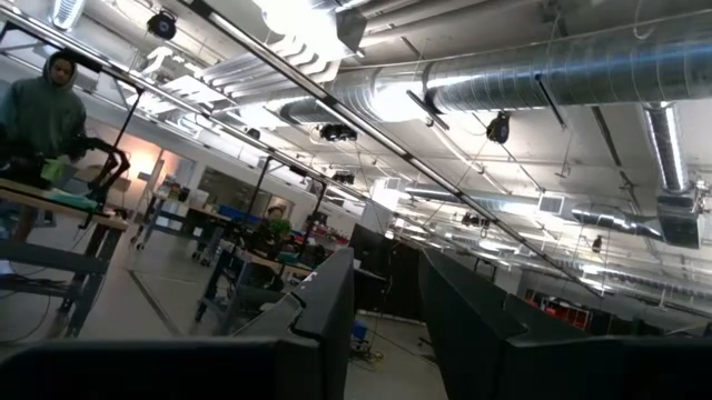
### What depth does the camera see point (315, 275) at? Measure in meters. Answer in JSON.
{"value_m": 0.08}

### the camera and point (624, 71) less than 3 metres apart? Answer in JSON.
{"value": true}

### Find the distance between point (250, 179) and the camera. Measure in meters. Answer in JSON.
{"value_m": 5.21}

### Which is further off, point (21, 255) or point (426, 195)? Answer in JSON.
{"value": "point (426, 195)"}

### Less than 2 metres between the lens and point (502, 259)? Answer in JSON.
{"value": false}

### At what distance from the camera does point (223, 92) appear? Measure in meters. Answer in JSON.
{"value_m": 4.93}

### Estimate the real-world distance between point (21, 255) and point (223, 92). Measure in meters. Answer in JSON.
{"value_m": 3.34}

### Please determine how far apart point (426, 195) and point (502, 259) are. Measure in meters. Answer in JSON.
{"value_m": 1.41}

